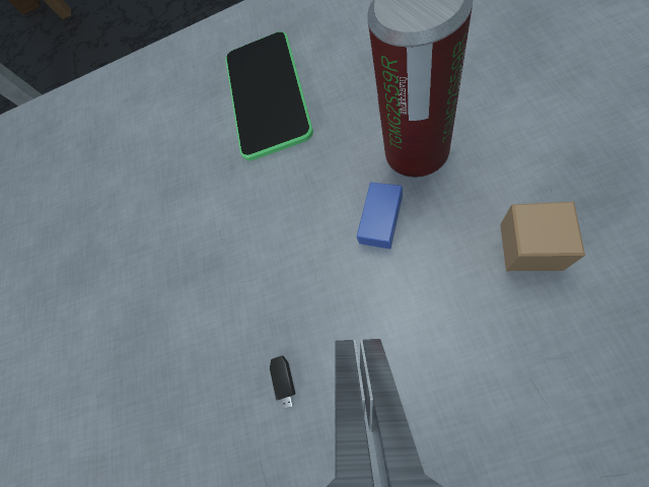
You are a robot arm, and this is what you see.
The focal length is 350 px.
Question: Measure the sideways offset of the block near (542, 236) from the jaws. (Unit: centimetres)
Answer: 12.6 centimetres right

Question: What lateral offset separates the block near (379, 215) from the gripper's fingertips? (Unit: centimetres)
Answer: 3.5 centimetres right

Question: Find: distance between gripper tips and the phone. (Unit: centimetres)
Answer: 30.8 centimetres

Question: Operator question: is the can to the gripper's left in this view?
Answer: no

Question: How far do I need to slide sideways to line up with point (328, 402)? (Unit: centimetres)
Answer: 0.7 centimetres left

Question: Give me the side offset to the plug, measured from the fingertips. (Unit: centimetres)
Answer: 4.0 centimetres left

